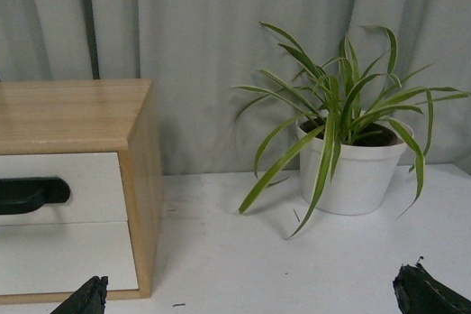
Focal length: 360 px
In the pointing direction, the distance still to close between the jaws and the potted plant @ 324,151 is 15.2 in.
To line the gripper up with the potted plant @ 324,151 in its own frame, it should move 6.0 in right and 4.8 in down.
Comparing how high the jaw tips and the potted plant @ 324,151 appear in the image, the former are lower.
